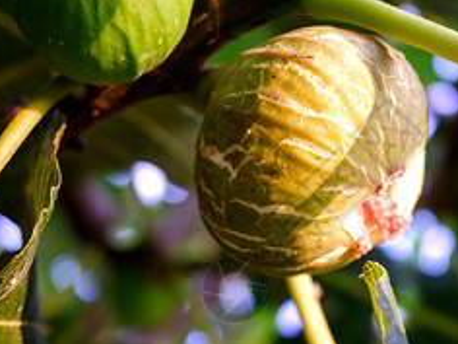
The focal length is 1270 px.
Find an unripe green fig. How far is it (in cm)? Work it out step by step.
Location: (311, 150)
Edge pixels: (241, 261), (381, 41)
Size in the image = √((381 - 241)² + (261 - 41)²) = 261 px
Real size ≈ 4.9 cm
Depth = focal length × real size / size in the image = 1270 × 4.9 / 261 = 23.8 cm
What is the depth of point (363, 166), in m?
0.239
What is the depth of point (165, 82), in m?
0.263
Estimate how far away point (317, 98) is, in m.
0.237
